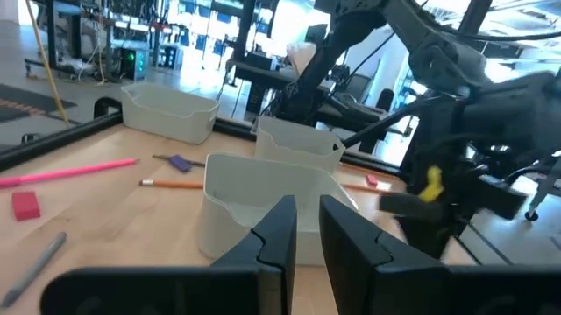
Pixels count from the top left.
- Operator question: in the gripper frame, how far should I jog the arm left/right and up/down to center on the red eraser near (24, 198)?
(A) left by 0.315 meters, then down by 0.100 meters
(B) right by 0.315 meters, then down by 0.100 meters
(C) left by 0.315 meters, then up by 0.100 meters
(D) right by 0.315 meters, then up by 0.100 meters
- A
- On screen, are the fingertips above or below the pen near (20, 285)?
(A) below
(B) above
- B
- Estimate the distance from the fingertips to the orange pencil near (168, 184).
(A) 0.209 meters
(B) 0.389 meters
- B
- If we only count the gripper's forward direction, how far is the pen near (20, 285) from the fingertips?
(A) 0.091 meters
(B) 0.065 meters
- A
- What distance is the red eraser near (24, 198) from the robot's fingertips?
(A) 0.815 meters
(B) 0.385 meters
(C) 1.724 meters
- B
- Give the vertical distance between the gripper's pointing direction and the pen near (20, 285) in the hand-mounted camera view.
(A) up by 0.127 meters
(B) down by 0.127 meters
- B
